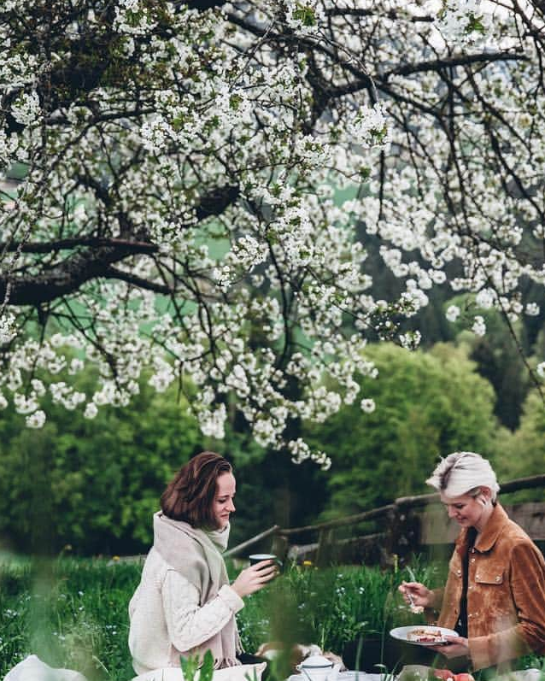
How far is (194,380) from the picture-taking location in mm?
10670

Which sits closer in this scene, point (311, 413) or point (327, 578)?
point (327, 578)

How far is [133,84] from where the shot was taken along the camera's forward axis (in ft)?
20.4

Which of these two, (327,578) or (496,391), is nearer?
(327,578)

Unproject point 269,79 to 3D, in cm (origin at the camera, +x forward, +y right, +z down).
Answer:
(539, -2, -141)

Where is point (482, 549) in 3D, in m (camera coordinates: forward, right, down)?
(4.46, 0.96, 0.96)

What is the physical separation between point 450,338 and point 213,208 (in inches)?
2457

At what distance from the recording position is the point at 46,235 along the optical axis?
1105 cm

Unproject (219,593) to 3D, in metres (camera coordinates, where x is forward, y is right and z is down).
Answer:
(4.29, -0.23, 1.10)

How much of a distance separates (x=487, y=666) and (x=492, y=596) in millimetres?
305

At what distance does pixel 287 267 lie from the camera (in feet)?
26.3

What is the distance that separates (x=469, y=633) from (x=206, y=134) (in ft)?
10.2

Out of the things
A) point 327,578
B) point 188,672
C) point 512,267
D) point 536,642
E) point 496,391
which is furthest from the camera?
point 496,391

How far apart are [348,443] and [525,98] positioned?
4345 centimetres

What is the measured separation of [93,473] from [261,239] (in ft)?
115

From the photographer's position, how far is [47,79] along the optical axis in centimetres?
564

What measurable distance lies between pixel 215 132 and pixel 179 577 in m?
2.67

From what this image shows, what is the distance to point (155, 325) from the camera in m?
11.5

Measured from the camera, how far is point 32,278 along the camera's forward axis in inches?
328

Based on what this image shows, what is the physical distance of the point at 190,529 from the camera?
441 centimetres

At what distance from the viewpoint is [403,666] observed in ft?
12.3

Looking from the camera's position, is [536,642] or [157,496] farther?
[157,496]

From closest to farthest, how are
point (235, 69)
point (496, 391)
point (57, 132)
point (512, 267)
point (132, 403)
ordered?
point (235, 69) → point (57, 132) → point (512, 267) → point (132, 403) → point (496, 391)
